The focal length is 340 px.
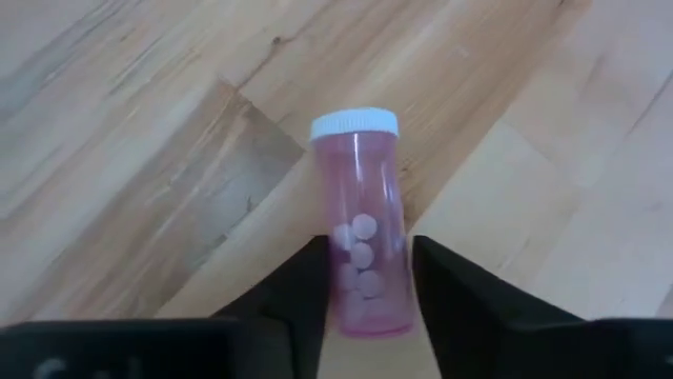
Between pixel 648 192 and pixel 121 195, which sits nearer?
pixel 121 195

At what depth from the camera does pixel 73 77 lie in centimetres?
11.0

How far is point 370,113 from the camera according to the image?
98mm

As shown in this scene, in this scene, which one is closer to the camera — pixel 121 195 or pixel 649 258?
pixel 121 195

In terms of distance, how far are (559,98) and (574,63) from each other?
1.8 centimetres

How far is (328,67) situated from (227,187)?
0.055 m

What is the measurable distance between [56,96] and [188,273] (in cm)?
7.1

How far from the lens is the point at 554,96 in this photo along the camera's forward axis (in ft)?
0.434

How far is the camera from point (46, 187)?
0.103 metres

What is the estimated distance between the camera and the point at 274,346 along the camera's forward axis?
0.164 ft

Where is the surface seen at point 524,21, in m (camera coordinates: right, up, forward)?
(0.075, 0.069, 0.137)

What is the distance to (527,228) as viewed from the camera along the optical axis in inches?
4.78

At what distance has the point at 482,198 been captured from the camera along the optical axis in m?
0.121

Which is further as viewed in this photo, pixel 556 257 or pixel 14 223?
pixel 556 257

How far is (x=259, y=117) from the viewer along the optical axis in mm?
115

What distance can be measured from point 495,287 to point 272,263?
0.066 meters

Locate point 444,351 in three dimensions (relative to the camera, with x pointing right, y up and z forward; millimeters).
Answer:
(26, -39, 83)

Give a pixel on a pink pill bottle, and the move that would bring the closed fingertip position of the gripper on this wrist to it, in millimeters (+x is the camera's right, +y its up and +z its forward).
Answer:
[362,227], offset (-4, 9, -11)
